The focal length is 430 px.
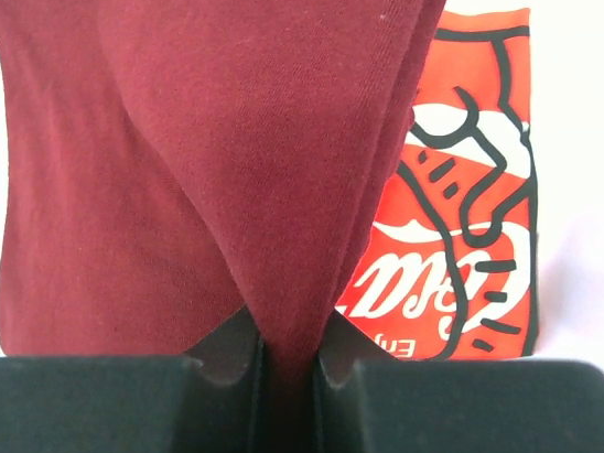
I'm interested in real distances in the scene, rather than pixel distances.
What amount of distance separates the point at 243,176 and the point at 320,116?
2.5 centimetres

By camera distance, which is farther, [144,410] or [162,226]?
[162,226]

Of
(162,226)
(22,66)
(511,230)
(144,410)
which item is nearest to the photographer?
(144,410)

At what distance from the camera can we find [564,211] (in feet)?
0.782

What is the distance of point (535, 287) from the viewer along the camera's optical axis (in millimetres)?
239

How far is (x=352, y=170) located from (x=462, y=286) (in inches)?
6.29

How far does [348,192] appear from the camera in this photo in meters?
0.100

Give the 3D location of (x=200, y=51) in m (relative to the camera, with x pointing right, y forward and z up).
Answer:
(-0.029, 0.120, 0.049)

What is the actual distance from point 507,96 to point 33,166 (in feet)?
0.810

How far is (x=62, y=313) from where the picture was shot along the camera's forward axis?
0.190 m

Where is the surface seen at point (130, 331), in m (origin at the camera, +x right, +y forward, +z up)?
(-0.069, 0.172, -0.042)

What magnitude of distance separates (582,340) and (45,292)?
262mm

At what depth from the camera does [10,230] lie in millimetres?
215

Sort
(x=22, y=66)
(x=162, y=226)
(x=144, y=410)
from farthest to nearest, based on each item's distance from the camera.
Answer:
(x=22, y=66) > (x=162, y=226) > (x=144, y=410)

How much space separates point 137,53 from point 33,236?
4.58 inches

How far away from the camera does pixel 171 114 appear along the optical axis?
126 millimetres

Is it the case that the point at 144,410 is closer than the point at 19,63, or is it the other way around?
the point at 144,410

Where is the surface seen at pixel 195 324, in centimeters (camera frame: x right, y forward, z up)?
(-3.9, 15.9, -3.6)

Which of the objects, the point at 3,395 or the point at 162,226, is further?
the point at 162,226

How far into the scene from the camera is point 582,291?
0.724 ft

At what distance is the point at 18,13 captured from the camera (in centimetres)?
19.3

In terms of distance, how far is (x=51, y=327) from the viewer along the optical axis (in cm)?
19.4

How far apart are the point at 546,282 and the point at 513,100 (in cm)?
10.3
